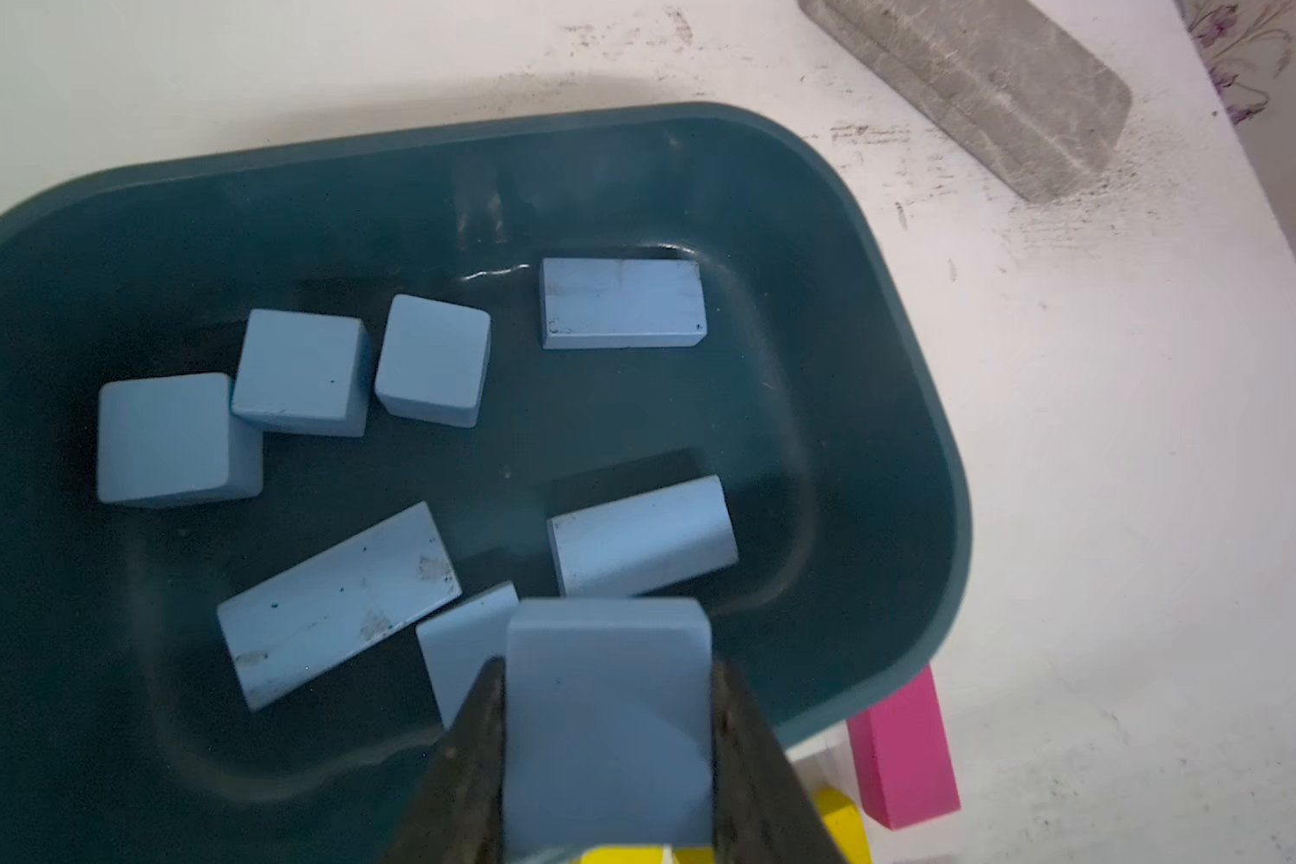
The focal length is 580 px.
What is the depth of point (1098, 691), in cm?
23.2
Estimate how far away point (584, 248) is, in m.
0.23
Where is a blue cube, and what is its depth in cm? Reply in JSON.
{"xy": [176, 451], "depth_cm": 15.6}
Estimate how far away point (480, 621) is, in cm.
17.4
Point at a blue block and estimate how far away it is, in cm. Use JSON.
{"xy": [566, 806], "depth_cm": 7.8}
